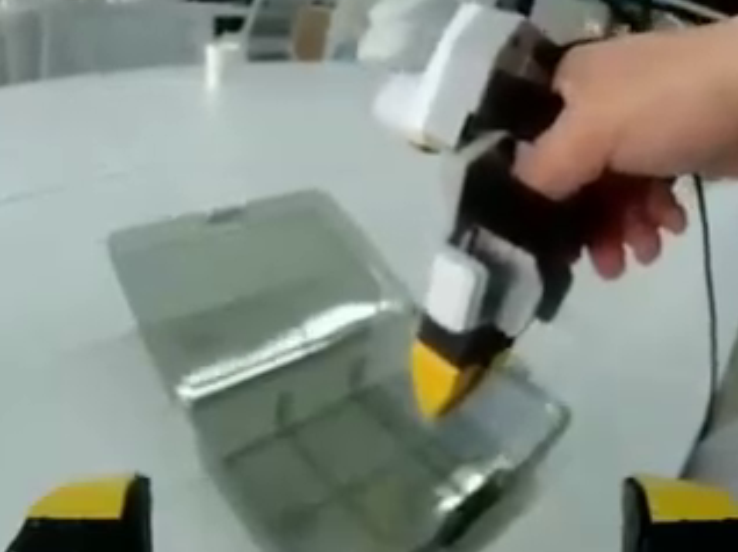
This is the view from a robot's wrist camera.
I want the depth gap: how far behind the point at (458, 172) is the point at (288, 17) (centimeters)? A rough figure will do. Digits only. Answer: 256
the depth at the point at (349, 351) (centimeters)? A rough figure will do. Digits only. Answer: 27
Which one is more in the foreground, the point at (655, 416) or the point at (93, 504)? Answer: point at (93, 504)
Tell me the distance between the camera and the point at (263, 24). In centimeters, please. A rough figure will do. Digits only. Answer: 263
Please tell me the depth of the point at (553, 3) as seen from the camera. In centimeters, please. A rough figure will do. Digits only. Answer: 130
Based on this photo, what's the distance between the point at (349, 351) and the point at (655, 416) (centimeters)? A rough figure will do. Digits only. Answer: 24
